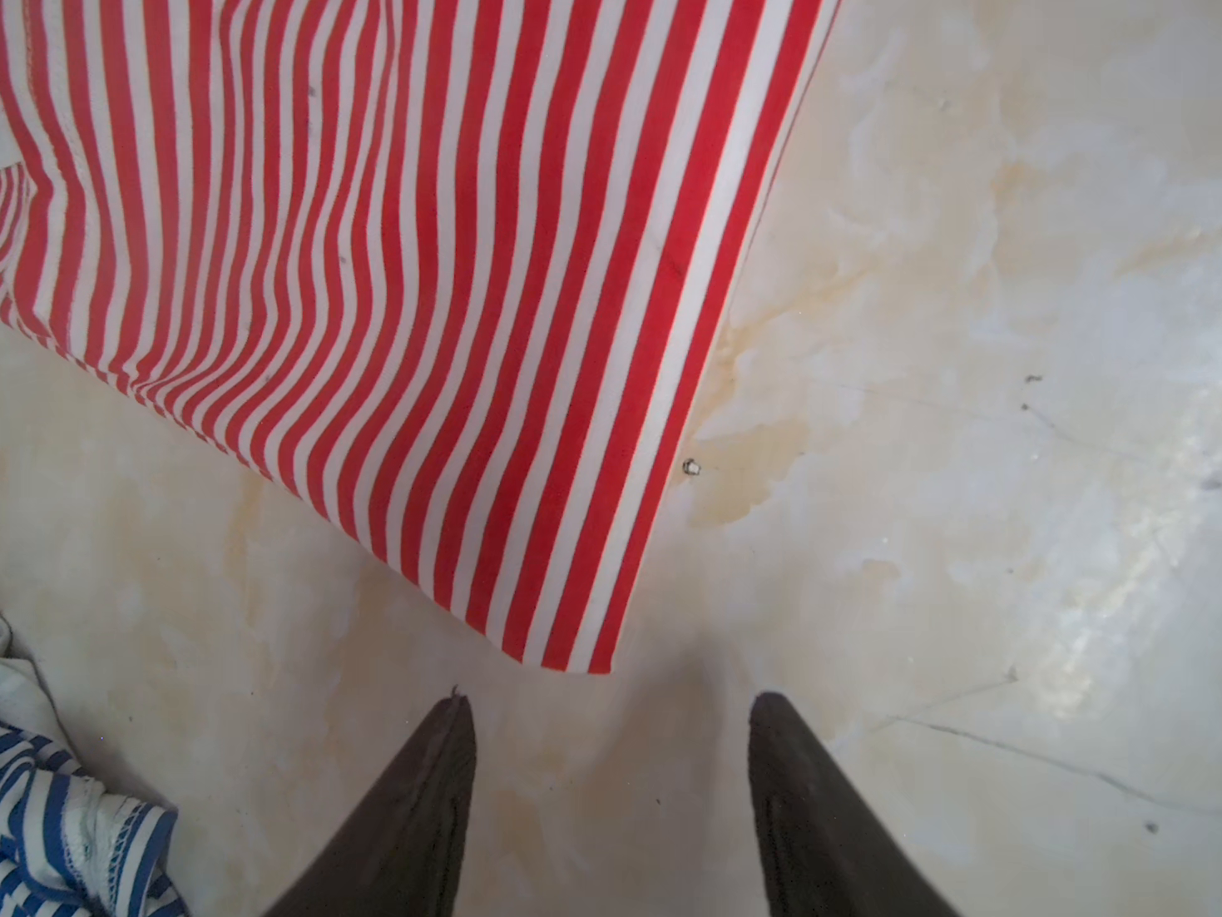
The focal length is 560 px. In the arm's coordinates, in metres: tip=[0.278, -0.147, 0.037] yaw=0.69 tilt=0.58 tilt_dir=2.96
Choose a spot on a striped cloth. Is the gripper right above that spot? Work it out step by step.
Striped cloth: pixel (365, 190)
Where the gripper would land: (651, 663)
Offset right in the image ~ -0.073 m
Offset up in the image ~ 0.105 m
Image right, in the arm's axes = (cos(yaw), sin(yaw)) = (cos(0.69), sin(0.69)) = (0.771, 0.637)
Image up, in the arm's axes = (-sin(yaw), cos(yaw)) = (-0.637, 0.771)
Move = offset right * image right + offset up * image up = -0.073 * (0.771, 0.637) + 0.105 * (-0.637, 0.771) = (-0.123, 0.034) m
New position = tip + move = (0.278, -0.147) + (-0.123, 0.034) = (0.155, -0.113) m
Length of the move = sqrt((-0.123)**2 + 0.034**2) = 0.128 m
Lined up (within 0.02 m)? 0.128 >= 0.02, so no
